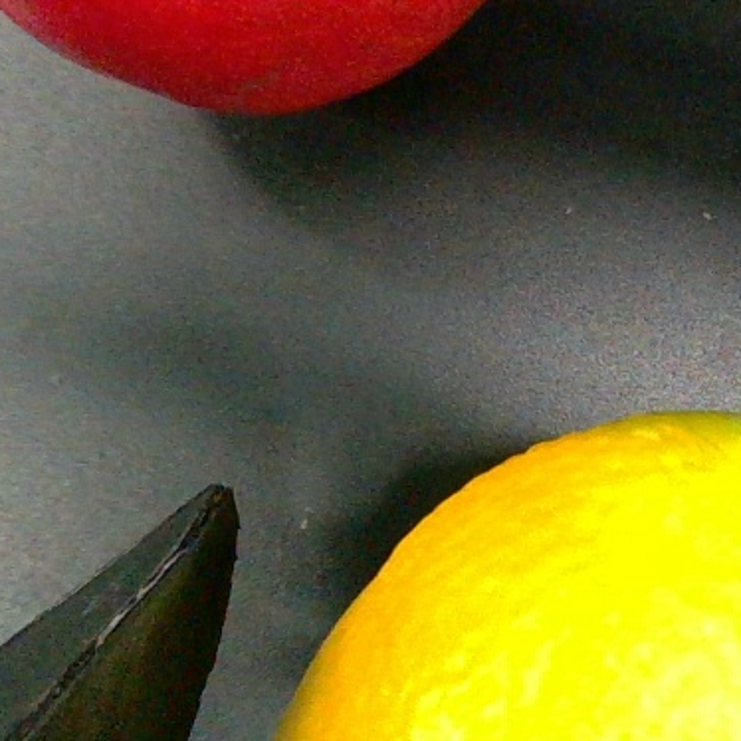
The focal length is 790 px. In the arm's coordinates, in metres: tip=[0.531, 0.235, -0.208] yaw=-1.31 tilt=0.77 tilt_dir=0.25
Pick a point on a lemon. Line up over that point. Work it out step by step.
Lemon: pixel (607, 631)
Where the gripper would land: (549, 517)
Gap right in the picture ≈ 0.001 m
Gap up in the picture ≈ -0.011 m
Picture right, in the arm's axes = (cos(yaw), sin(yaw)) = (cos(-1.31), sin(-1.31)) = (0.258, -0.966)
Picture up, in the arm's axes = (-sin(yaw), cos(yaw)) = (0.966, 0.258)
Move = gap right · picture right + gap up · picture up = 0.001 · (0.258, -0.966) + (-0.011) · (0.966, 0.258) = (-0.010, -0.004) m
Target = tip + move = (0.531, 0.235) + (-0.010, -0.004) = (0.521, 0.231) m
Distance to move = √((-0.010)² + (-0.004)²) = 0.011 m
Lined up already (within 0.02 m)? 0.011 < 0.02, so yes
